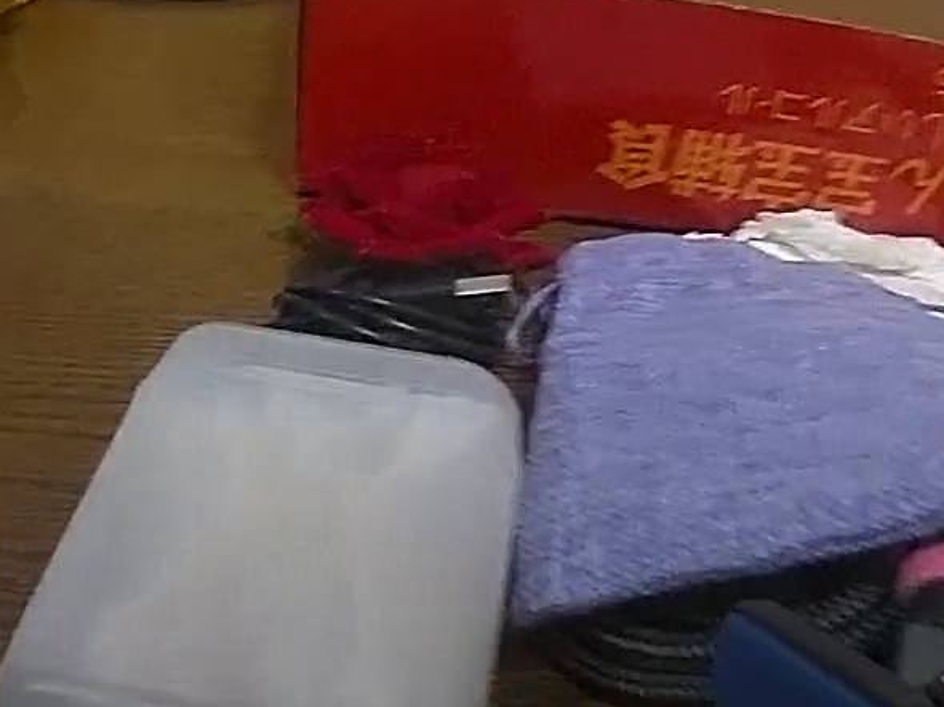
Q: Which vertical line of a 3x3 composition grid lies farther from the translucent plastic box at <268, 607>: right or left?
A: Right.
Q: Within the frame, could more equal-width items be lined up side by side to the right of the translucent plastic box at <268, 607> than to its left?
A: Yes.
